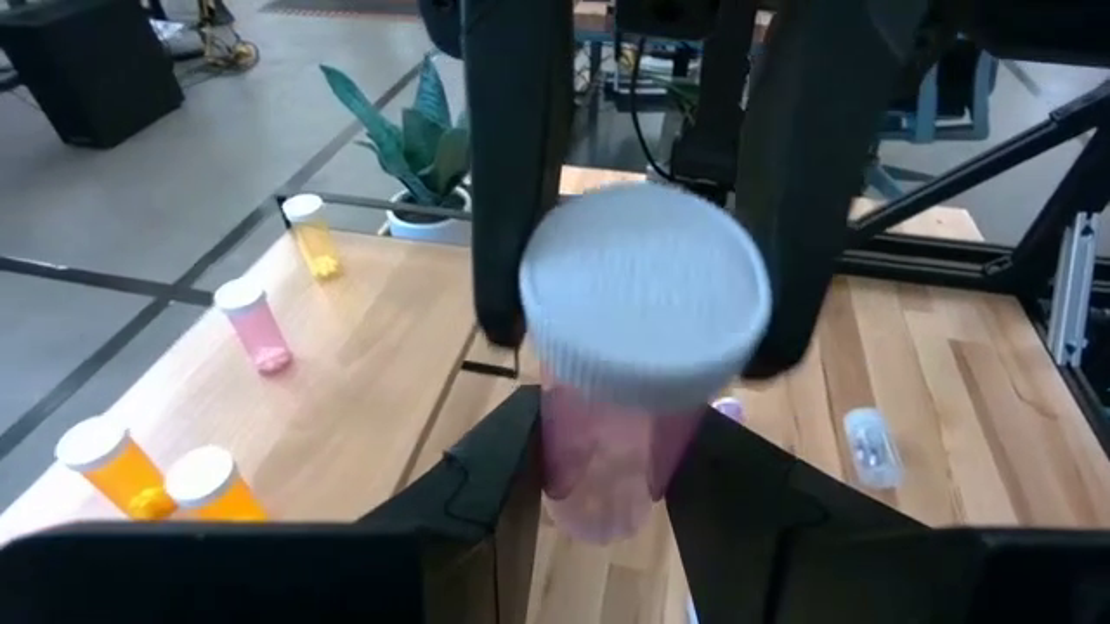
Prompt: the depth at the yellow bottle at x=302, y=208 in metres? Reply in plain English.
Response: The camera is separated from the yellow bottle at x=302, y=208 by 0.41 m.

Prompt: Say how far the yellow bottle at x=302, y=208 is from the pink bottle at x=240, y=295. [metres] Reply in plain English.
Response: The 3D distance between the yellow bottle at x=302, y=208 and the pink bottle at x=240, y=295 comes to 0.10 m.

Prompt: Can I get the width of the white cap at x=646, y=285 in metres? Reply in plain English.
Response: In reality, the white cap at x=646, y=285 is 0.03 m wide.

